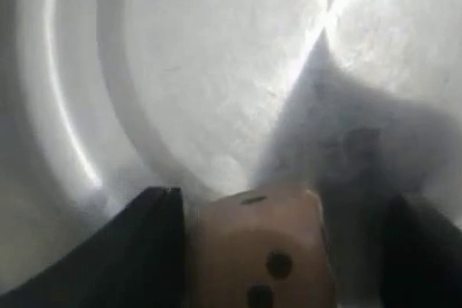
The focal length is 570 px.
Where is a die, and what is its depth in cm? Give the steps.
Pixel: (264, 305)
Endpoints: (192, 286), (328, 264)
Span in the image = √((328 - 192)² + (286 - 264)²) = 138 px
Actual span ≈ 2.5 cm
Depth = focal length × actual span / span in the image = 570 × 2.5 / 138 = 10.3 cm
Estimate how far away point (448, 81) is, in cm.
14.0
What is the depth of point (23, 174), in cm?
12.3
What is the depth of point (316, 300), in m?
0.10
